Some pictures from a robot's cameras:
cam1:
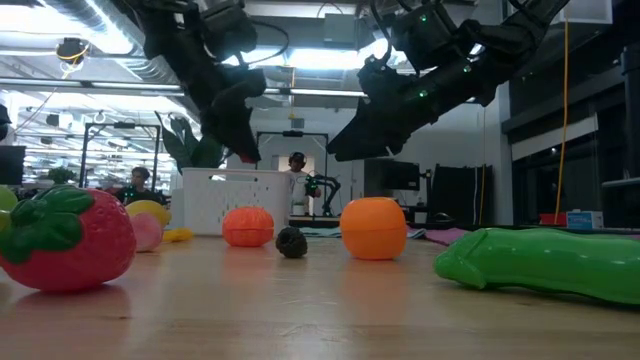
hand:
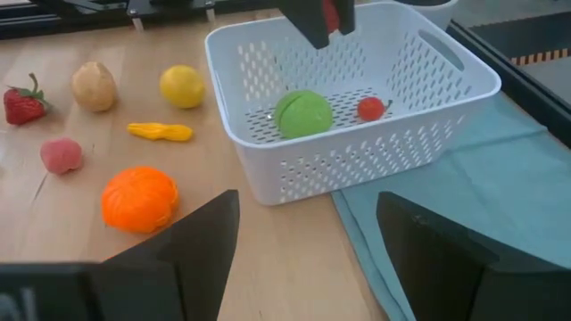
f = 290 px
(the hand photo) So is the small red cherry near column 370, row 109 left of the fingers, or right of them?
Right.
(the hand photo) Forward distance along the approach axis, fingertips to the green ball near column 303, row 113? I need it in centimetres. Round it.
About 15 centimeters.
